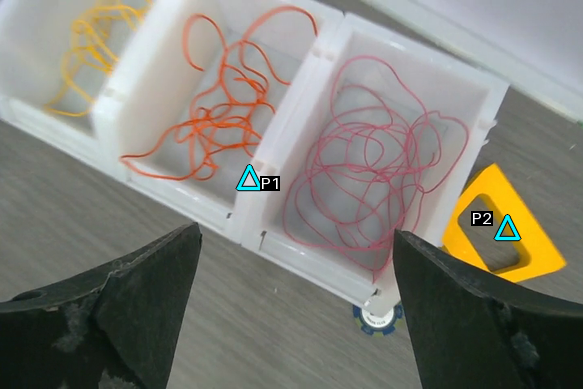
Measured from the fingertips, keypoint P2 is 221 mm away.
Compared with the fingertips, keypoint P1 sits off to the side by 32 mm to the left.
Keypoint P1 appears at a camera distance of 235 mm.
